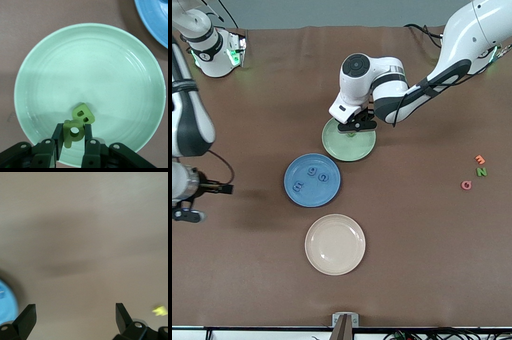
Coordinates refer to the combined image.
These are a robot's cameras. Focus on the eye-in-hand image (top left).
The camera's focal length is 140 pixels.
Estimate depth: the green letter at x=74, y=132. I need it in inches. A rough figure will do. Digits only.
7

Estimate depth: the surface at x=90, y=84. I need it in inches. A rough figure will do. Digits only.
8

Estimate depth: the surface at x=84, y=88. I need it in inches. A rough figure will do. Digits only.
8

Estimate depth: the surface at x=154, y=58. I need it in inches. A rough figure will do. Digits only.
7

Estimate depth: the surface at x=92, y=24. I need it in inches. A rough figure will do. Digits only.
6

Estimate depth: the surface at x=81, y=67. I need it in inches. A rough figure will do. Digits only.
8

